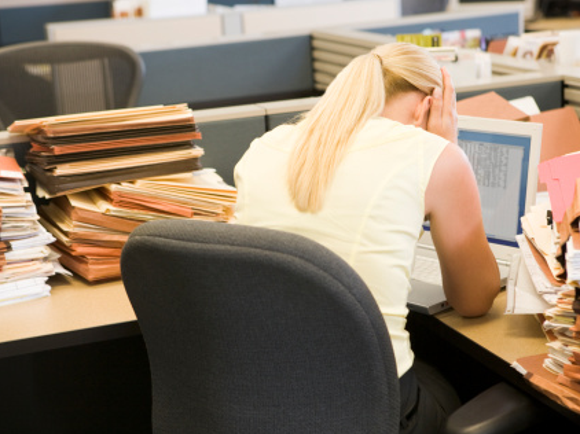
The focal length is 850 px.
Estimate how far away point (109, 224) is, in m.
1.70
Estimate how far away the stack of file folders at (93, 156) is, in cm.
171.4
